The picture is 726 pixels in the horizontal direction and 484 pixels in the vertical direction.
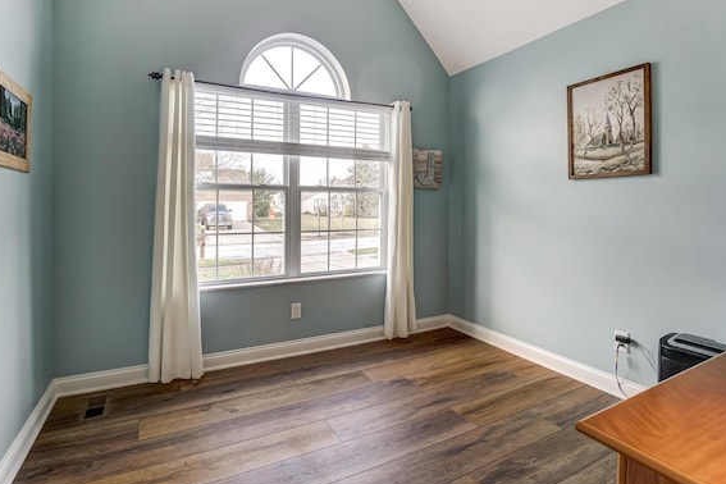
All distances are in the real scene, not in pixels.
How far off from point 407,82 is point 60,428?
3613 mm

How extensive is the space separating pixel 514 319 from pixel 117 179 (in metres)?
3.23

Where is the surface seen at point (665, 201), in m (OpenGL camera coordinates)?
(1.81, 0.24, -2.37)

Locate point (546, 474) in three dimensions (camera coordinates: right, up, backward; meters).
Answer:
(0.85, -1.07, -1.85)

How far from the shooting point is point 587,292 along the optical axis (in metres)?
2.82

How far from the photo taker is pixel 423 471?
1842 millimetres

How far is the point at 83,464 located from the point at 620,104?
12.0 feet

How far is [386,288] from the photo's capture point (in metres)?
3.62

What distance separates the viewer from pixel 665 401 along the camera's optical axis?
0.90m

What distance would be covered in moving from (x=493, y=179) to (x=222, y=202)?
233 centimetres

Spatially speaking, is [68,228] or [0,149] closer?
[0,149]

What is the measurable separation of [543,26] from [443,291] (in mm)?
2437

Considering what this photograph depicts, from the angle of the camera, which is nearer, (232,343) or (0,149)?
(0,149)

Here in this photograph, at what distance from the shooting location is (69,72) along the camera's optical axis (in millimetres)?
2368

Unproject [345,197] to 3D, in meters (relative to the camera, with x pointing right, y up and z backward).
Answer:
(-0.16, 0.40, -3.45)

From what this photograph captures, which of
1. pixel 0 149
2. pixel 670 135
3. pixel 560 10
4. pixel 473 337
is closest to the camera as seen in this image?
pixel 0 149

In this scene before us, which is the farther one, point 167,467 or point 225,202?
point 225,202

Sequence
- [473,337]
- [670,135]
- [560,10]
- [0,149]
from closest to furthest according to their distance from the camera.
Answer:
[0,149]
[670,135]
[560,10]
[473,337]

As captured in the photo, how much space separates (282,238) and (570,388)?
237cm

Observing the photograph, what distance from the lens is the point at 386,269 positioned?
3650 mm

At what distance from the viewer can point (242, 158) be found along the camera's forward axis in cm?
296

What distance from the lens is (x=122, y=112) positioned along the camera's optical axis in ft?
8.25

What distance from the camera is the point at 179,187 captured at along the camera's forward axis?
259 centimetres
